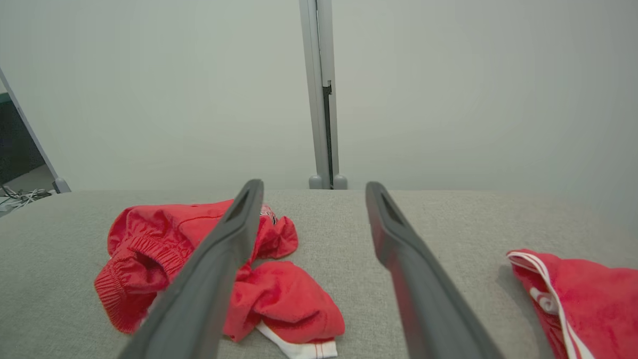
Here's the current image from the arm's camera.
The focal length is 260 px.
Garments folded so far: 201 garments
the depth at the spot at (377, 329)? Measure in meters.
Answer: 0.220m, roughly.
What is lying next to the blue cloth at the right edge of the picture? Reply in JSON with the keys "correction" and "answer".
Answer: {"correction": "The cloth at the right edge is red with white trim, not blue.", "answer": "Nothing is right next to it; it lies on the bare grey surface."}
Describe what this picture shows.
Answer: An open gripper with two grey fingers faces a grey surface with a crumpled red garment on the left and another red cloth item on the right, in front of pale panels.
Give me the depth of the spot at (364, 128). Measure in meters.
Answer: Roughly 0.659m from the viewpoint.
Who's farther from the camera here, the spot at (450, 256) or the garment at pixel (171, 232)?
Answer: The spot at (450, 256) lies farther out.
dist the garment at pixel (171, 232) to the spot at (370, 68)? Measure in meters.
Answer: Roughly 0.528m in a straight line.
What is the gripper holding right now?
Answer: Nothing; it's open and empty
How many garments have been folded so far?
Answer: So far, 201 garments have been folded.
